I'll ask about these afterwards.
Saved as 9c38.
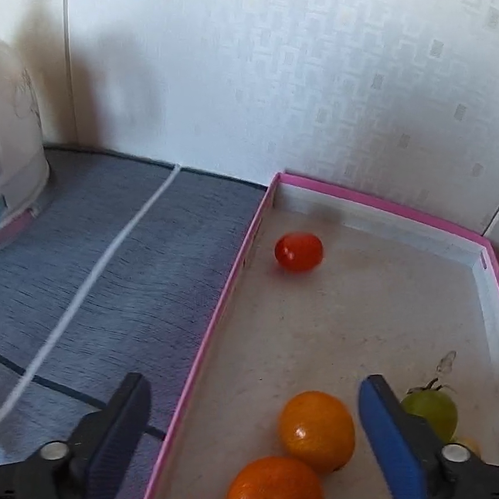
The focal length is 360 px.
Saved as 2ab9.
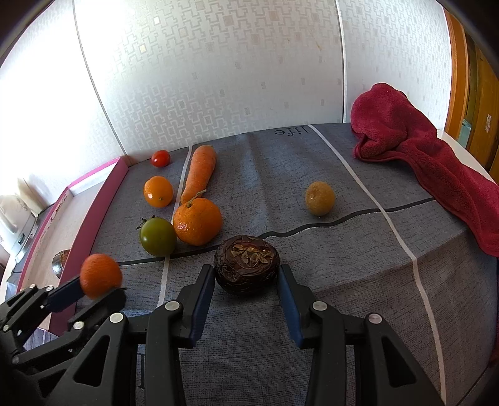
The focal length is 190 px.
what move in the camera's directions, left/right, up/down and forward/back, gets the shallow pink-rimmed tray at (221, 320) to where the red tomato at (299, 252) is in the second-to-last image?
44 millimetres right, 38 millimetres up and 35 millimetres forward
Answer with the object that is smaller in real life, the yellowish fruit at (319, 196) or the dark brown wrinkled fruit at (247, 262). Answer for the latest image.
the yellowish fruit
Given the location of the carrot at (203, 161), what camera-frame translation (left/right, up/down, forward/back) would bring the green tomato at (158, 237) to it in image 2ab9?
21 millimetres right, 78 millimetres up and 65 millimetres forward
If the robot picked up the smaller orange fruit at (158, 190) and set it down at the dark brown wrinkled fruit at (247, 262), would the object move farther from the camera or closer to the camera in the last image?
closer
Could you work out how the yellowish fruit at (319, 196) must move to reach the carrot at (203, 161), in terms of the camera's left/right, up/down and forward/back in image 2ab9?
104 millimetres left, 46 millimetres up and 62 millimetres forward
